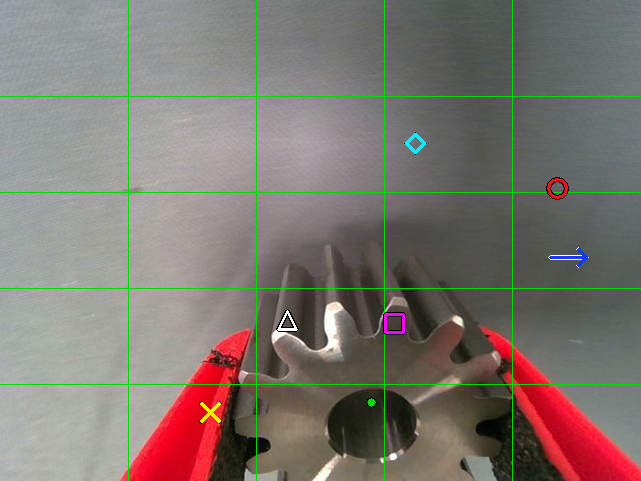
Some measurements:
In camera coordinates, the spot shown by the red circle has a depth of four inches.
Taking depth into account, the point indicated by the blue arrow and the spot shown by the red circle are one inch apart.
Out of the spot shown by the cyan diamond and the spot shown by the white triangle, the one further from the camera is the spot shown by the cyan diamond.
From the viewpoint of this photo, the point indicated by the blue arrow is five inches away.
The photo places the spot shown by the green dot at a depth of three inches.
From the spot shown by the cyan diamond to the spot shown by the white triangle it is two inches.
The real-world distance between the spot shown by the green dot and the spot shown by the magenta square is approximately one inch.
